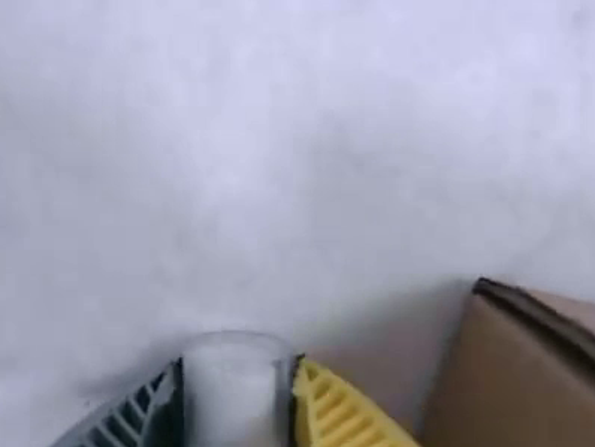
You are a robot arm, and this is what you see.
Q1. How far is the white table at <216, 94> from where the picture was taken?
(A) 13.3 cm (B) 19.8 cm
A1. A

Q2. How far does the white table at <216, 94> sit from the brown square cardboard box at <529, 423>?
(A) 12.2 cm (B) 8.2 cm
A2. B

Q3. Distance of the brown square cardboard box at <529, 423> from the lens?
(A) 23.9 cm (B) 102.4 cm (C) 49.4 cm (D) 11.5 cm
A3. D

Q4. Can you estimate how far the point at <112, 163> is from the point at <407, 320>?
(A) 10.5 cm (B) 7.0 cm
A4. B

